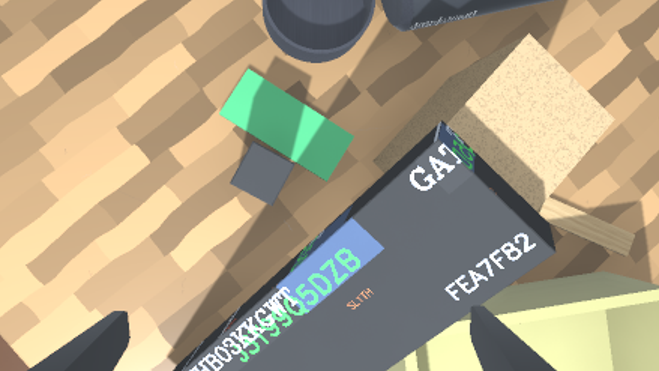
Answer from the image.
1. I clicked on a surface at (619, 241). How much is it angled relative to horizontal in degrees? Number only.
1
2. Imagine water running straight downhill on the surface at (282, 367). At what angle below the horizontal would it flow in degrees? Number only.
32
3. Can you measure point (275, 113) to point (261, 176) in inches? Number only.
2.8
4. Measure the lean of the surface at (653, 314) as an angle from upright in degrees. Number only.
1
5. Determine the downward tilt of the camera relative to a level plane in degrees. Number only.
83
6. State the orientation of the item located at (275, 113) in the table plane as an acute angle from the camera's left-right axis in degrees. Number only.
32
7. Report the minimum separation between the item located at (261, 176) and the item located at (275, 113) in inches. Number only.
0.2
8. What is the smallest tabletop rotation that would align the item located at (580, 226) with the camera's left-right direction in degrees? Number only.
23
